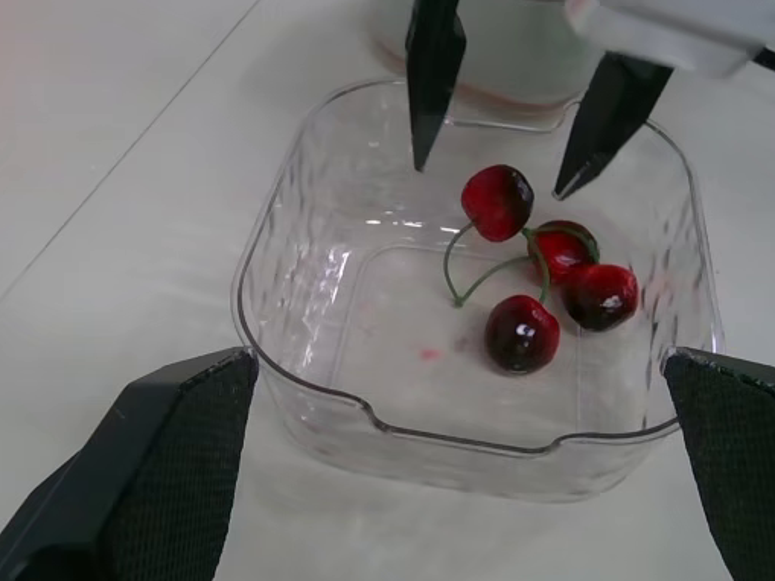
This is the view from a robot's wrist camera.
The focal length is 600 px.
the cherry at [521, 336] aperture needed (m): 0.031
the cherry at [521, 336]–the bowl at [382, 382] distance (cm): 6.0
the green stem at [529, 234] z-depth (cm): 27.8
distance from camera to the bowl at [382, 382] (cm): 25.2
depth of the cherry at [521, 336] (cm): 23.9
